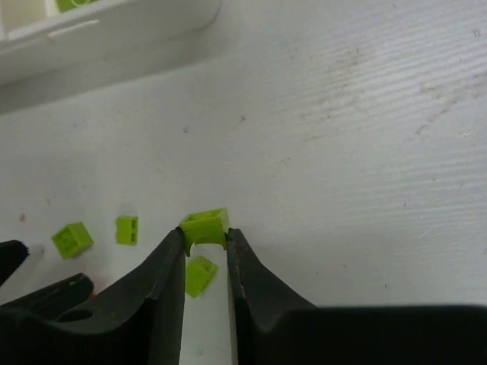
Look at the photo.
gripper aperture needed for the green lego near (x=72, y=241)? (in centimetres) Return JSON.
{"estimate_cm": 2.0}
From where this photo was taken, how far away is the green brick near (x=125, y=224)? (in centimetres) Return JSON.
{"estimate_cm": 23.0}
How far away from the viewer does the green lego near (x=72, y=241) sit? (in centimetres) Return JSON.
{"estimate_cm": 23.7}
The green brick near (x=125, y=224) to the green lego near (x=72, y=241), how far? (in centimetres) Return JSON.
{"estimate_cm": 3.6}
